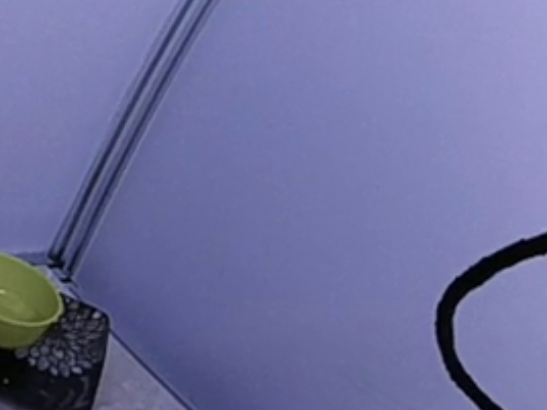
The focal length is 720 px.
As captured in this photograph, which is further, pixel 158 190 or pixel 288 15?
pixel 158 190

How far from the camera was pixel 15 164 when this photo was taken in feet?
2.563

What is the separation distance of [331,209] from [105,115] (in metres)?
0.304

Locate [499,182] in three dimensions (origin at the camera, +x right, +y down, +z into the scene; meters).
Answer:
(0.214, -0.023, 0.664)

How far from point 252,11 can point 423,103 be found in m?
0.235

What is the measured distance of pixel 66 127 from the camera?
814mm

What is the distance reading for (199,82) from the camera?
0.839 m

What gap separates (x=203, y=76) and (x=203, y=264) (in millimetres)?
217

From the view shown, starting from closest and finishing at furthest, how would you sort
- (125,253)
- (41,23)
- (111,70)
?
(41,23), (111,70), (125,253)

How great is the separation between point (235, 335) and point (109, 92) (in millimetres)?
318

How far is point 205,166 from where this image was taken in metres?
0.830

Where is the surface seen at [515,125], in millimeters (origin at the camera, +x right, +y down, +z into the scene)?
(228, -78, 657)

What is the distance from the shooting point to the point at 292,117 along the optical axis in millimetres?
775

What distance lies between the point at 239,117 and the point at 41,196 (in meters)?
0.259

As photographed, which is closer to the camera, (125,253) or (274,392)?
(274,392)

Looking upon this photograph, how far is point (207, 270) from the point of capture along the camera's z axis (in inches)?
32.52

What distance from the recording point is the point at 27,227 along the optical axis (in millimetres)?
856

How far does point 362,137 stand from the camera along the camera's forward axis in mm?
735

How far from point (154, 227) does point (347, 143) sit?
0.880 ft

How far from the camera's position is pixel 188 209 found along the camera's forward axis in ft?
2.759

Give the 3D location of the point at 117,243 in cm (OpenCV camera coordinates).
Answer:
(-19.7, 4.6, 89.6)

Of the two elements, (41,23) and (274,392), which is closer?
(41,23)

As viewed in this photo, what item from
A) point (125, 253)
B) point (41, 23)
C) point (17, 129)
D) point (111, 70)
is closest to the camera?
point (41, 23)
